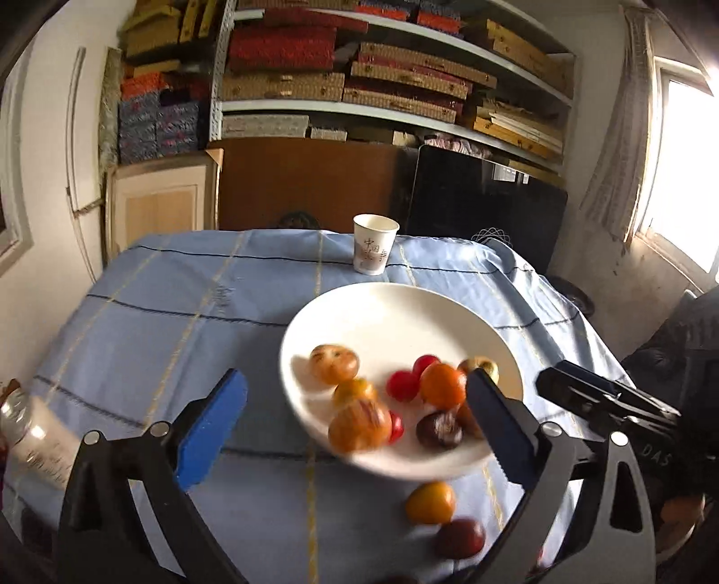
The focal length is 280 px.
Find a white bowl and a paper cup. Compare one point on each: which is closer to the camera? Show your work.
White bowl: at (396, 315), depth ≈ 35.7 cm
Paper cup: at (374, 245), depth ≈ 42.0 cm
Comparison: 35.7 < 42.0
Closer to the camera: white bowl
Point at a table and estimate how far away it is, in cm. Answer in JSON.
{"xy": [180, 315], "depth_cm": 31.1}
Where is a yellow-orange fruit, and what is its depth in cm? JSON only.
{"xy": [430, 502], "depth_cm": 14.9}
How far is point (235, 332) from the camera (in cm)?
30.6
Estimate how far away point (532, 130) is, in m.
1.05
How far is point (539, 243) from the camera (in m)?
1.31
